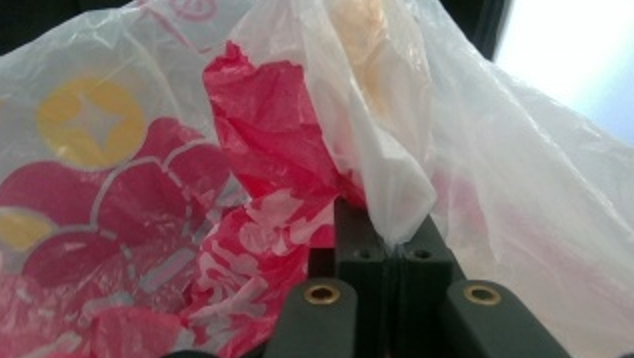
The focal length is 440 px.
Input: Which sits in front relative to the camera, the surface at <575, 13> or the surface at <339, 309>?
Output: The surface at <339, 309>
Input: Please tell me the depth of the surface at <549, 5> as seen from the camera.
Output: Approx. 1.62 m
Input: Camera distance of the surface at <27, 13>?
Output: Approx. 1.11 m
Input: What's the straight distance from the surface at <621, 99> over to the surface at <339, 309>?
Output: Approx. 1.84 m
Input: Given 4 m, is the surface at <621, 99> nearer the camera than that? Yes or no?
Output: Yes
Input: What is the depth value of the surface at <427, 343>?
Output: Approx. 0.08 m
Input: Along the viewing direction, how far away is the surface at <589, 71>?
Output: Approx. 1.57 m
